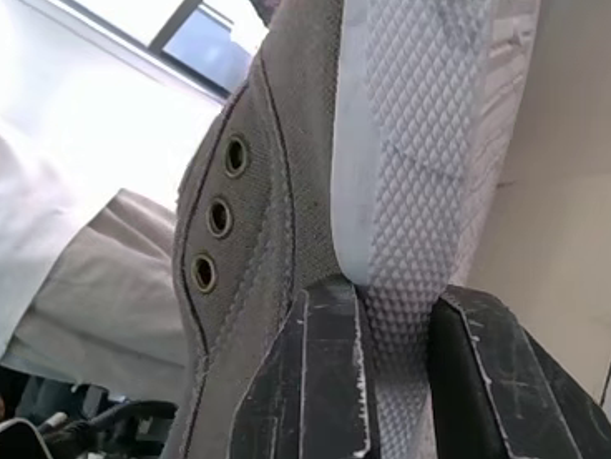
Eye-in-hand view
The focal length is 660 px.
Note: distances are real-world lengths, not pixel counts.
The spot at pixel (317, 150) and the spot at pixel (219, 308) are 1.8 inches apart.
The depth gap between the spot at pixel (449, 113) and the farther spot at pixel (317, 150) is 1.0 inches.
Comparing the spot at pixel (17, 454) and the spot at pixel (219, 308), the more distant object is the spot at pixel (17, 454).
